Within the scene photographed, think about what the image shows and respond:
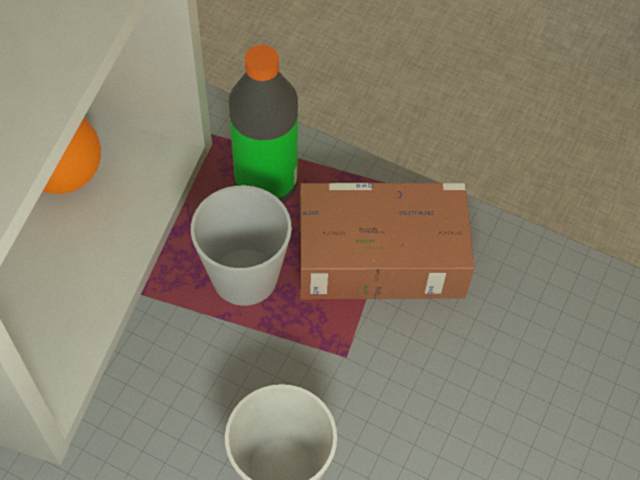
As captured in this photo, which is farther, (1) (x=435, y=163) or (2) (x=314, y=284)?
(1) (x=435, y=163)

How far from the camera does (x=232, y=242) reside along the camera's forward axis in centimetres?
101.9

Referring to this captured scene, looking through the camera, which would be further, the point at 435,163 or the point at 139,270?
the point at 435,163

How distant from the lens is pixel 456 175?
6.766ft

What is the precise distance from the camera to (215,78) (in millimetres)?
2174

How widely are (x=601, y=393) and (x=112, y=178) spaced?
52.0cm

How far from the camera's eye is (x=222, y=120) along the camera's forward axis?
111.7 centimetres

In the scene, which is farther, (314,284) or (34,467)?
(314,284)

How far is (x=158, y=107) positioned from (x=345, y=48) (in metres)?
1.23

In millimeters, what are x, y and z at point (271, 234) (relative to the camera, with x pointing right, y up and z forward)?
(-46, 5, 995)

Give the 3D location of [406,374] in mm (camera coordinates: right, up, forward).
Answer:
(80, -125, 971)

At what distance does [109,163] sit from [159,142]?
0.06 m

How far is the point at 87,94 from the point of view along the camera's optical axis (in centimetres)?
74.5

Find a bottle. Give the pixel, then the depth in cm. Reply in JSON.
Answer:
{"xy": [264, 126], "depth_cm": 94.5}

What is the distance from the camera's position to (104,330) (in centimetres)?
96.7

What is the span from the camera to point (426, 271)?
96.4cm

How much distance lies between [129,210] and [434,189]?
0.989 feet

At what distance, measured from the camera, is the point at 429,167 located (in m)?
2.07
